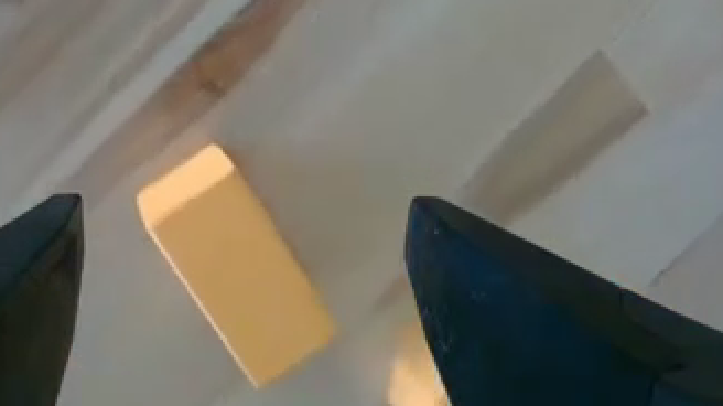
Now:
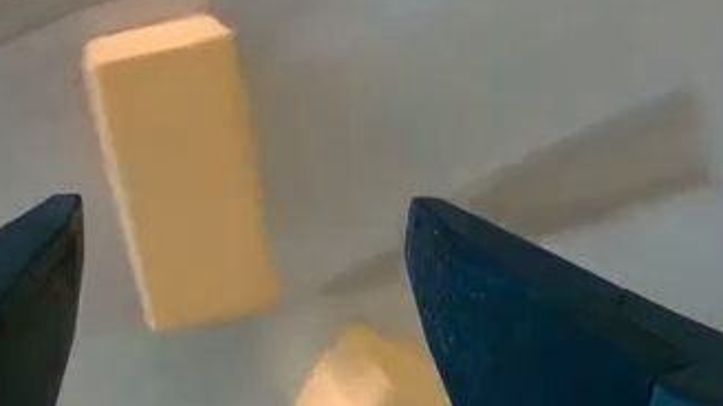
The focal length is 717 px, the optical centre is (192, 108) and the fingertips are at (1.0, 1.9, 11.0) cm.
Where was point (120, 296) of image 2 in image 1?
[225, 369]
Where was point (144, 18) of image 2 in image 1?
[170, 164]
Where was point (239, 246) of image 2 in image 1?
[295, 309]
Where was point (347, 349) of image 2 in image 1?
[410, 347]
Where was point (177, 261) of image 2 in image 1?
[256, 336]
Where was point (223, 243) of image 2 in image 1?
[284, 311]
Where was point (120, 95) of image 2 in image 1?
[173, 228]
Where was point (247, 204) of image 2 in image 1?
[290, 277]
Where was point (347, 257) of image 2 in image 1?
[383, 278]
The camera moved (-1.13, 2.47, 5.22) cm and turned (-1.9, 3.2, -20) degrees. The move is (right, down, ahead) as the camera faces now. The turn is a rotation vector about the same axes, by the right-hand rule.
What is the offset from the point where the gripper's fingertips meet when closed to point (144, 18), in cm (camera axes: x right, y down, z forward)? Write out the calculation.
In image 1: (170, 164)
Lens distortion: small
Without the rotation = (170, 164) rotated by (1.9, -3.2, 20) degrees = (117, 123)
Disparity in y = 123 − 18 = 105 px
Pixels from centre = 123 − 108 = 15 px
Depth = (focal length × move down − pixels from centre × move ahead) / disparity = (717 × 2.47 − 15 × 5.22) / 105 = (1770.99 − 78.3) / 105 = 1692.69 / 105 = 16.1 cm
Right of the camera = (x − centre x) × depth / focal length = (144 − 192) × 16.1 / 717 = -1.1 cm
Down from the camera = (y − centre y) × depth / focal length = (18 − 108) × 16.1 / 717 = -2.0 cm
Offset = (right, down, depth) − fingertips = (-1.1, -2.0, 16.1) − (1.0, 1.9, 11.0) = (-2.1, -3.9, 5.1) cm
Between the fingers? no
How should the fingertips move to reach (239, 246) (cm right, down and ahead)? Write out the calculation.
In image 1: (295, 309)
Lens distortion: small
Without the rotation = (295, 309) rotated by (1.9, -3.2, 20) degrees = (185, 299)
Disparity in x = 185 − 239 = -54 px
Pixels from centre = 185 − 192 = -7 px
Depth = (focal length × move right − pixels from centre × move ahead) / disparity = (717 × (-1.13) − (-7) × 5.22) / (-54) = (-810.21 − (-36.54)) / (-54) = -773.67 / (-54) = 14.3 cm
Right of the camera = (x − centre x) × depth / focal length = (239 − 192) × 14.3 / 717 = 0.9 cm
Down from the camera = (y − centre y) × depth / focal length = (246 − 108) × 14.3 / 717 = 2.8 cm
Offset = (right, down, depth) − fingertips = (0.9, 2.8, 14.3) − (1.0, 1.9, 11.0) = (-0.1, 0.9, 3.3) cm
Between the fingers? no
